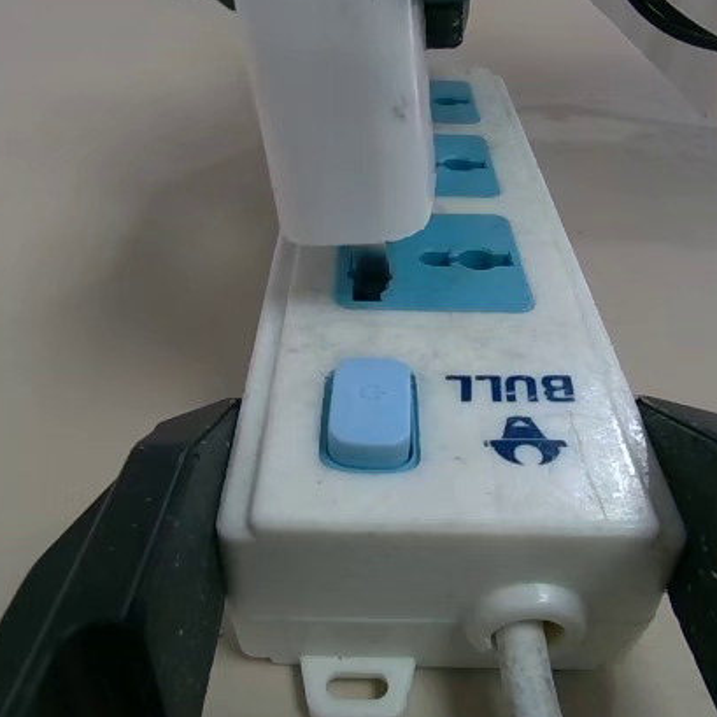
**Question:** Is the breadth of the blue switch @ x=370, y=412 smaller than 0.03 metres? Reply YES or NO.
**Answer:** YES.

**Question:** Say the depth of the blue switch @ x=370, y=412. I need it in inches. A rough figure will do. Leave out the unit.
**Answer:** 4

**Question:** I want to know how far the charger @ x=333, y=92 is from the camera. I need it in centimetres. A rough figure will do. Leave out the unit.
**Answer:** 8

